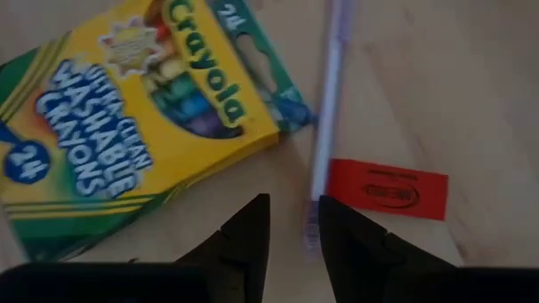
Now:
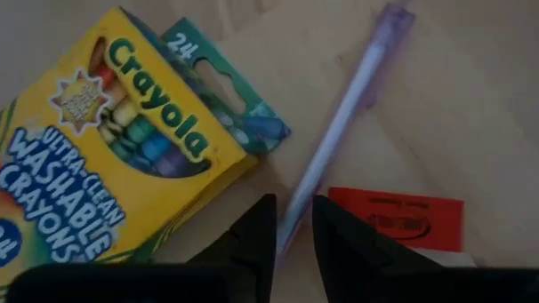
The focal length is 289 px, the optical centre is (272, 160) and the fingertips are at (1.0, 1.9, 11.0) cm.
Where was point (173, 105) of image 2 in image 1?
[220, 70]
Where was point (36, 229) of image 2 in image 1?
[66, 157]
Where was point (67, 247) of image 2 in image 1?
[92, 180]
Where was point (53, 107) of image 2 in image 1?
[103, 48]
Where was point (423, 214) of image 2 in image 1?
[413, 186]
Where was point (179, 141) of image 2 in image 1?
[217, 105]
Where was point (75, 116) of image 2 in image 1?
[122, 60]
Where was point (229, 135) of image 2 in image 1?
[266, 109]
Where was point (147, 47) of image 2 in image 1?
[205, 11]
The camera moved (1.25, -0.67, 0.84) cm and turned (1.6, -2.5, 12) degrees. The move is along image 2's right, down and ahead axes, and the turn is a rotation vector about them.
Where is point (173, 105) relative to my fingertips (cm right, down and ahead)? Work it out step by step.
In image 1: (220, 70)
Lens distortion: small
Corrected for the turn = (220, 70) rotated by (-1.6, 2.5, -12) degrees = (217, 91)
Disparity in x = 217 - 173 = 44 px
Pixels from centre = 217 - 272 = -55 px
Depth = (focal length * move right - pixels from centre * move ahead) / disparity = (289 * 1.25 - (-55) * 0.84) / 44 = (361.25 - (-46.2)) / 44 = 407.45 / 44 = 9.3 cm
Right of the camera = (x - centre x) * depth / focal length = (173 - 272) * 9.3 / 289 = -3.2 cm
Down from the camera = (y - centre y) * depth / focal length = (105 - 160) * 9.3 / 289 = -1.8 cm
From the fingertips = (right, down, depth) - fingertips = (-3.2, -1.8, 9.3) - (1.0, 1.9, 11.0) = (-4.2, -3.7, -1.7) cm
Between the fingers? no
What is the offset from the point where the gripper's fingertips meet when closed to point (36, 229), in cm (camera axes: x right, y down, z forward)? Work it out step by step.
In image 1: (66, 157)
Lens distortion: small
Corrected for the turn = (66, 157) rotated by (-1.6, 2.5, -12) degrees = (89, 205)
Disparity in x = 89 - 36 = 53 px
Pixels from centre = 89 - 272 = -183 px
Depth = (focal length * move right - pixels from centre * move ahead) / disparity = (289 * 1.25 - (-183) * 0.84) / 53 = (361.25 - (-153.72)) / 53 = 514.97 / 53 = 9.7 cm
Right of the camera ~ -8.1 cm
Down from the camera ~ 2.3 cm
From the fingertips = (right, down, depth) - fingertips = (-8.1, 2.3, 9.7) - (1.0, 1.9, 11.0) = (-9.1, 0.4, -1.3) cm
Between the fingers? no
